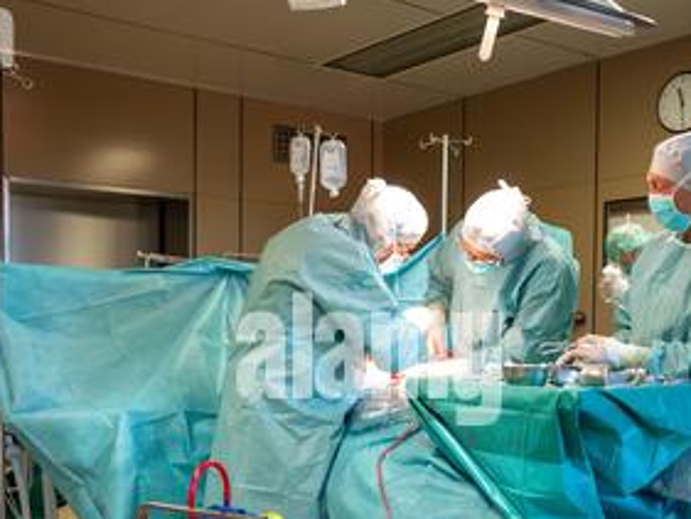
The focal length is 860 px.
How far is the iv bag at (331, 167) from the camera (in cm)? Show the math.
Edge pixels: (332, 137), (332, 198)
Actual size ≈ 23.7 cm
Size in pixels = 198 - 137 = 61 px
Depth = focal length · actual size / size in pixels = 860 · 23.7 / 61 = 334.1 cm
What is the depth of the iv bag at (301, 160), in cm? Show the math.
Edge pixels: (300, 132), (300, 182)
Actual size ≈ 19.1 cm
Size in pixels = 182 - 132 = 50 px
Depth = focal length · actual size / size in pixels = 860 · 19.1 / 50 = 328.5 cm
